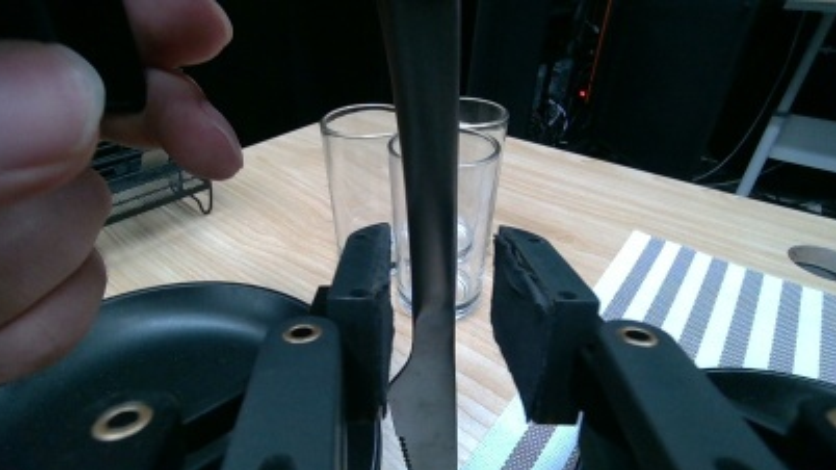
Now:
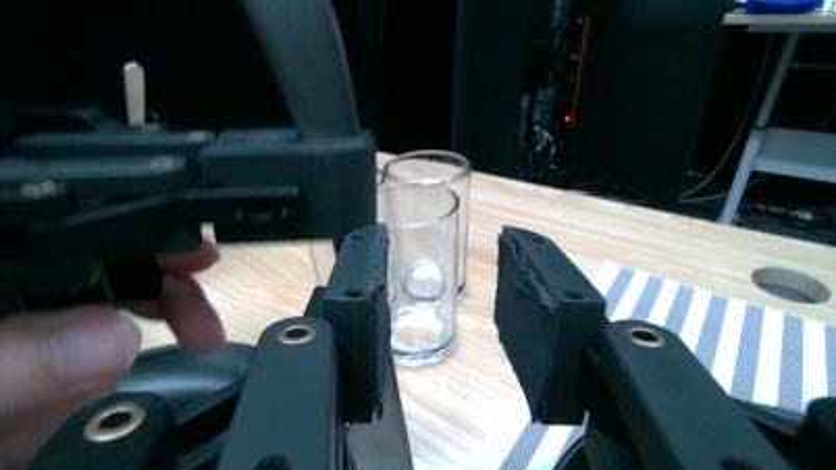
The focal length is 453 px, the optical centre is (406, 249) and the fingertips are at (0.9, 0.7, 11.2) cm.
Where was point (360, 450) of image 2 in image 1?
[401, 409]
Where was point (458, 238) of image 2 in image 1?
[493, 189]
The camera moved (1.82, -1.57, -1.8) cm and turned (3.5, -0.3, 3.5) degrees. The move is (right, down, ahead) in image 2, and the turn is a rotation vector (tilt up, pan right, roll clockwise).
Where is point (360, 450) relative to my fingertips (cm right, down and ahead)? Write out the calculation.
In image 1: (401, 409)
Lens distortion: small
Without the rotation = (401, 409) rotated by (-3.5, 0.3, -3.5) degrees = (414, 441)
Shift in x = 414 − 360 = 54 px
Pixels from centre = 414 − 406 = 8 px
Depth = (focal length × move right − pixels from centre × move ahead) / shift = (453 × 1.82 − 8 × (-1.8)) / 54 = (824.46 − (-14.4)) / 54 = 838.86 / 54 = 15.5 cm
Right of the camera = (x − centre x) × depth / focal length = (360 − 406) × 15.5 / 453 = -1.6 cm
Down from the camera = (y − centre y) × depth / focal length = (450 − 249) × 15.5 / 453 = 6.9 cm
From the fingertips = (right, down, depth) − fingertips = (-1.6, 6.9, 15.5) − (0.9, 0.7, 11.2) = (-2.5, 6.2, 4.3) cm
Between the fingers? no
